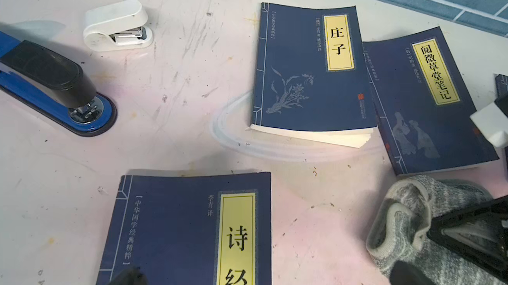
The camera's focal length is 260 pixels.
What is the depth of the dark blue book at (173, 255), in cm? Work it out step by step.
Real size ≈ 12.7 cm
Edge pixels: (102, 257), (270, 254)
Size in pixels = sqrt((270 - 102)^2 + (257 - 254)^2) = 168 px
Distance from the camera = focal length * real size / size in pixels = 260 * 12.7 / 168 = 19.7 cm
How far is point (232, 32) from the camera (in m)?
0.332
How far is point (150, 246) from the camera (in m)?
0.203
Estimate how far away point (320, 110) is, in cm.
28.3
